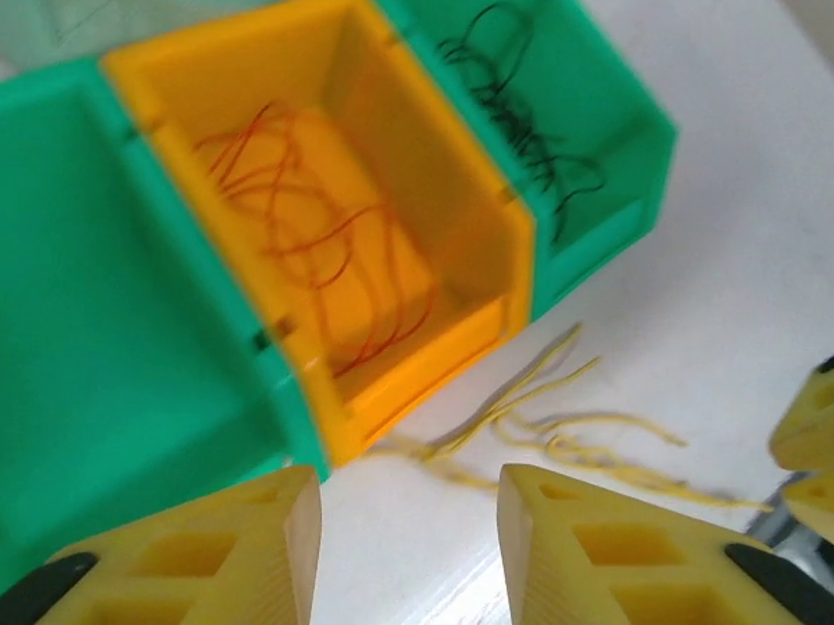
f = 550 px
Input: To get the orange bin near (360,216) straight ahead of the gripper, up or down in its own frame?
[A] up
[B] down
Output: B
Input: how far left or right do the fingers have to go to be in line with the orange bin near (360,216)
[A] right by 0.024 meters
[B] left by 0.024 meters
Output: B
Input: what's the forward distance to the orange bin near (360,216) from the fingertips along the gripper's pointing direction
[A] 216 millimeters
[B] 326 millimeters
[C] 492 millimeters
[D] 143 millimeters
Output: A
